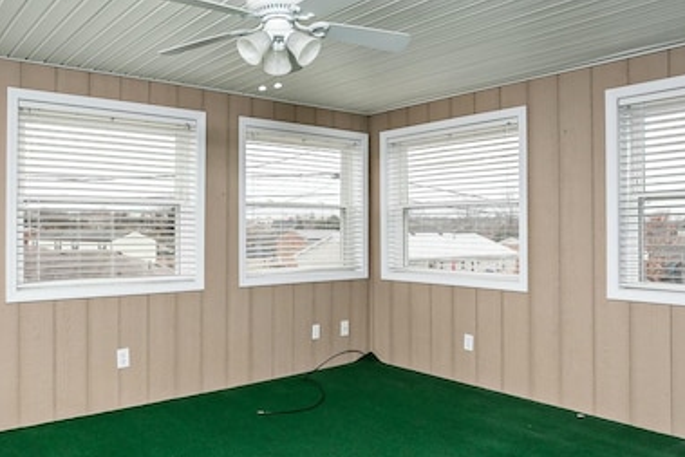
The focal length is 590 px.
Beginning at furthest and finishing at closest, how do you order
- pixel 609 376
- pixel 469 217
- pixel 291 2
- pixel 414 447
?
pixel 469 217
pixel 609 376
pixel 414 447
pixel 291 2

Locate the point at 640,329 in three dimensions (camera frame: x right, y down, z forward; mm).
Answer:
(1819, 625, 3895)

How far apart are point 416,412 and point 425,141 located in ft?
7.40

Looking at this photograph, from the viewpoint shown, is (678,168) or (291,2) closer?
(291,2)

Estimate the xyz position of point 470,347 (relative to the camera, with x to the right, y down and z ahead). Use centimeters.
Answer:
(98, 93, 477)

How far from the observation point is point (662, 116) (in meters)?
3.81

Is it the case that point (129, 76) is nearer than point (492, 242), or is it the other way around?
point (129, 76)

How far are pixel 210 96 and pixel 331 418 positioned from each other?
2502 mm

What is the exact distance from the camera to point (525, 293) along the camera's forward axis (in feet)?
14.6

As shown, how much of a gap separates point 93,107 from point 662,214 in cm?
368

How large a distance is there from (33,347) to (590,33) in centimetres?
379

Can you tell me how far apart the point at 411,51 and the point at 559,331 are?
219cm

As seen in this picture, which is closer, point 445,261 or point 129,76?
point 129,76

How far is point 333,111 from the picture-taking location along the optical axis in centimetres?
523

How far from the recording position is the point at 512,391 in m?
4.53

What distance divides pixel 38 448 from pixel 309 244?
8.74 feet

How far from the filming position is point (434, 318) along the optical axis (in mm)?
5016

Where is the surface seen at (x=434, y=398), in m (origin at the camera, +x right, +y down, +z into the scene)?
(0.65, 1.23, 4.38)

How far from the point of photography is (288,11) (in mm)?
2349

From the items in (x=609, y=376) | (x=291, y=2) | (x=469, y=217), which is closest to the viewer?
(x=291, y=2)

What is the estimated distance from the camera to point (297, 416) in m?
3.89

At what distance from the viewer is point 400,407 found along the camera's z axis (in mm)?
4138

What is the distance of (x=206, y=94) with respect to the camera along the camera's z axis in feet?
14.4
